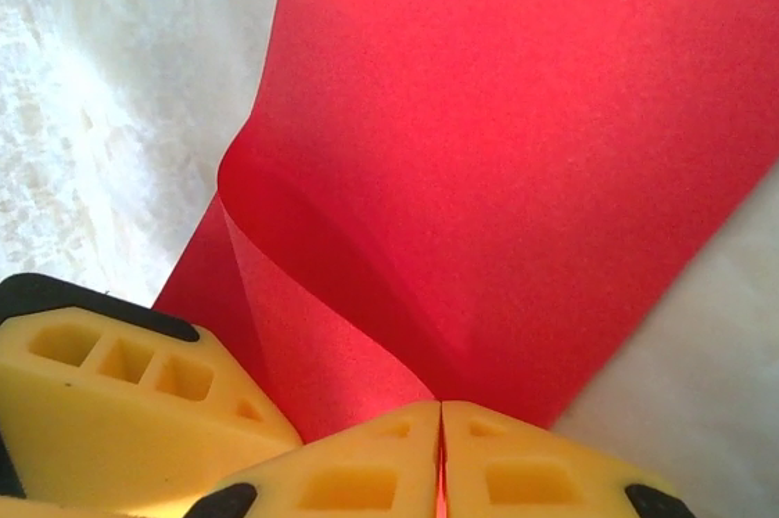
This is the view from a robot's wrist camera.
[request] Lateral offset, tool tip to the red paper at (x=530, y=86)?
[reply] Right by 12 mm.
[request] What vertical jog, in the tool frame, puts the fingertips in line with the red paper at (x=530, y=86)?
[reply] Up by 56 mm.
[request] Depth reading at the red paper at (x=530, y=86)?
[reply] 77 mm.
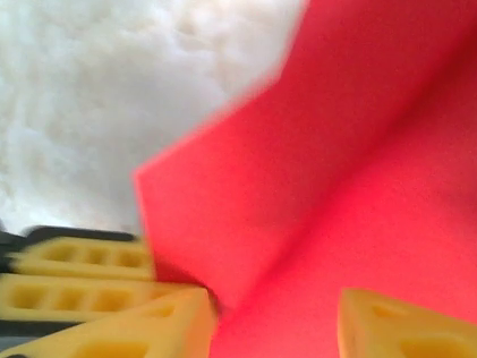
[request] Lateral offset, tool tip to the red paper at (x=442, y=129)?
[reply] Right by 43 mm.
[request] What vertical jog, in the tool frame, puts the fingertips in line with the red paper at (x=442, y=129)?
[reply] Up by 26 mm.
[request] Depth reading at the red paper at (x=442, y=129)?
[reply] 113 mm.
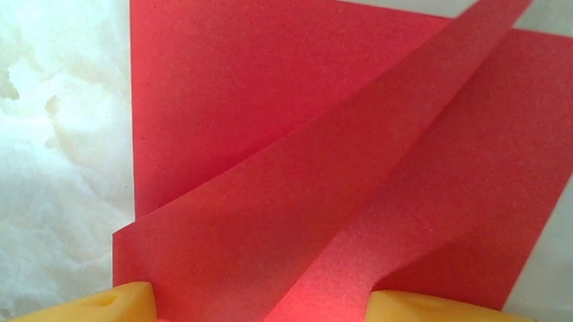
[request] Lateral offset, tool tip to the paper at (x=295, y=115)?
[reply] Right by 6 mm.
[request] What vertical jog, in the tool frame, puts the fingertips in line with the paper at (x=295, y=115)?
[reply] Up by 45 mm.
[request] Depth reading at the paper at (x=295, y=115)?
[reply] 83 mm.
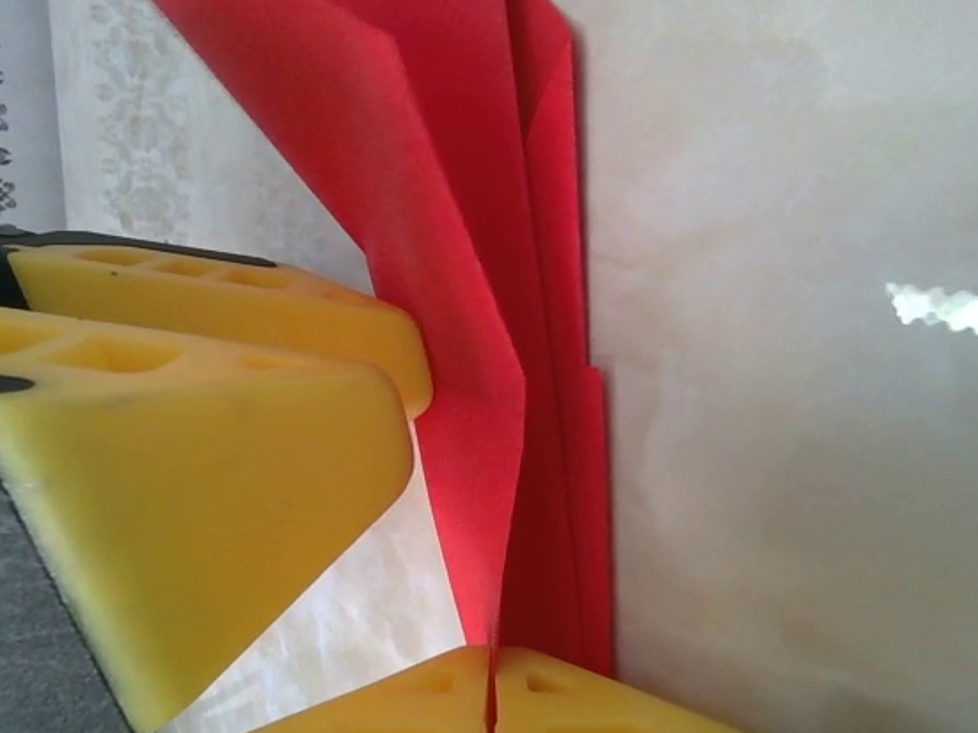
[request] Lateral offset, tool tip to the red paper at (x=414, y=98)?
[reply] Left by 10 mm.
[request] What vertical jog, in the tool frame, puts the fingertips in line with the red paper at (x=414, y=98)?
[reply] Up by 70 mm.
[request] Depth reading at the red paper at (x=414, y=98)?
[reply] 83 mm.
